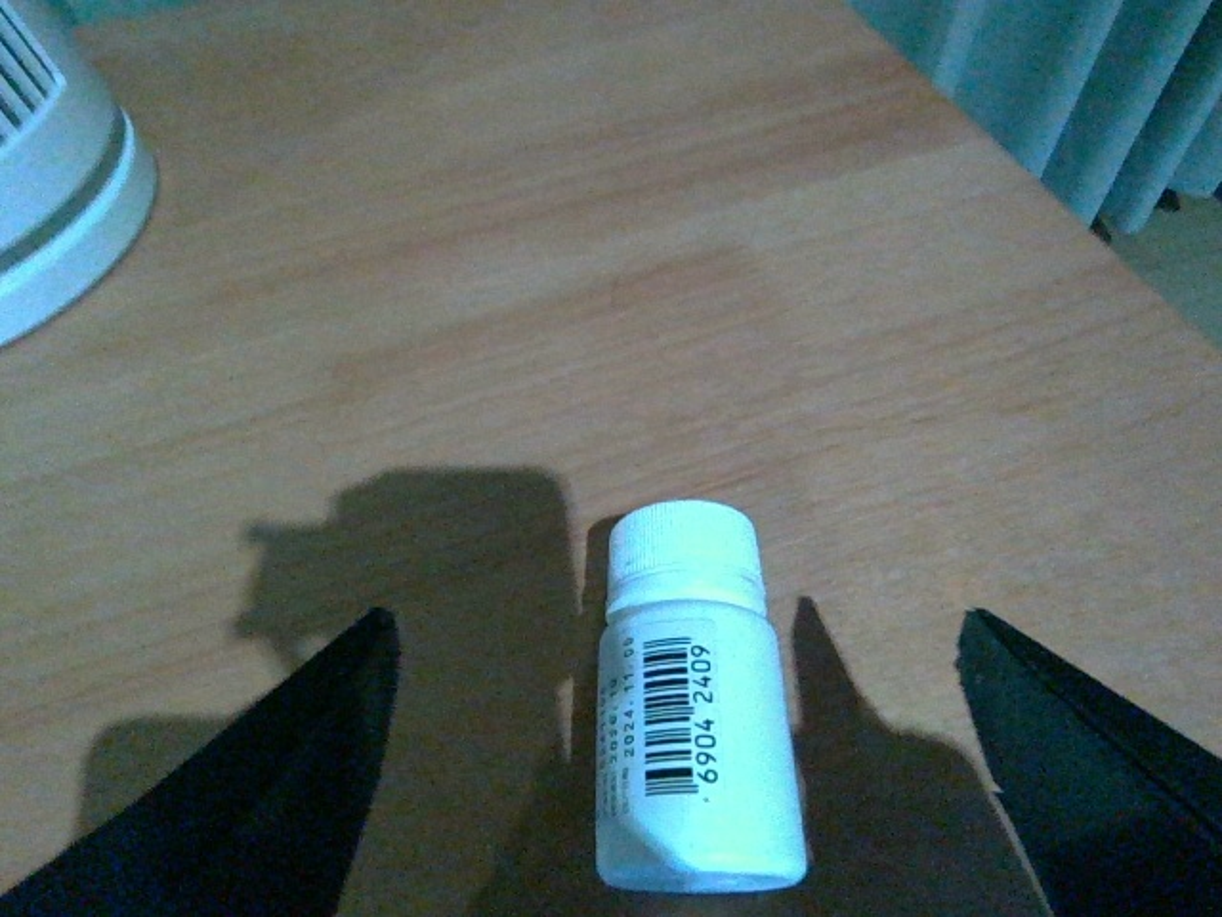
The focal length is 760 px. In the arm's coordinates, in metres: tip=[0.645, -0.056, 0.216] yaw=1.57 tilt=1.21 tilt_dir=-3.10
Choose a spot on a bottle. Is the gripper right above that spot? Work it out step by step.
Bottle: at (692, 698)
Spot straight below the gripper: (673, 683)
Offset right in the image ≈ 0.003 m
Offset up in the image ≈ -0.002 m
Image right, in the arm's axes = (cos(yaw), sin(yaw)) = (cos(1.57), sin(1.57)) = (0.001, 1.000)
Image up, in the arm's axes = (-sin(yaw), cos(yaw)) = (-1.000, 0.001)
Move = offset right * image right + offset up * image up = 0.003 * (0.001, 1.000) + (-0.002) * (-1.000, 0.001) = (0.002, 0.003) m
Target = tip + move = (0.645, -0.056) + (0.002, 0.003) = (0.647, -0.053) m
Length of the move = sqrt(0.002^2 + 0.003^2) = 0.004 m
Lined up (within 0.02 m)? 0.004 < 0.02, so yes
